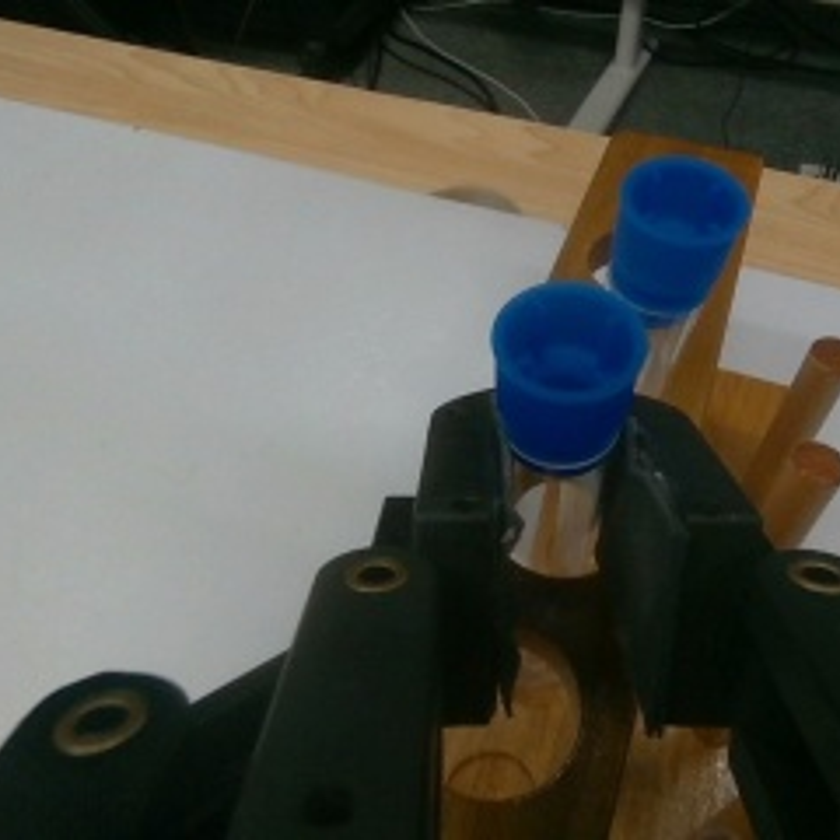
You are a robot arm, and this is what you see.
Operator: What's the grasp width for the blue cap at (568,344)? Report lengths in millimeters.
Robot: 14 millimeters
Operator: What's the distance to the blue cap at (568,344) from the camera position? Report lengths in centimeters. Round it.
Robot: 8 centimeters
